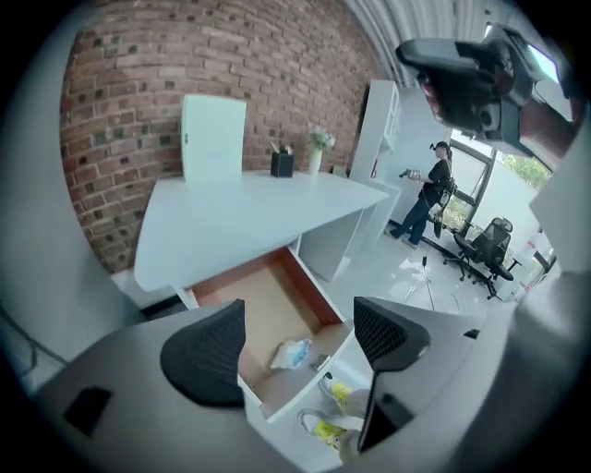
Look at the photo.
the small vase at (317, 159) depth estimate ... 86.8 cm.
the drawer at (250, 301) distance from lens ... 35.5 cm.
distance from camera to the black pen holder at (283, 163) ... 61.4 cm.
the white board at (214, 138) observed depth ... 42.4 cm.
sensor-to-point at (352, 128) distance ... 123.4 cm.
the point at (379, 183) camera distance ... 142.1 cm.
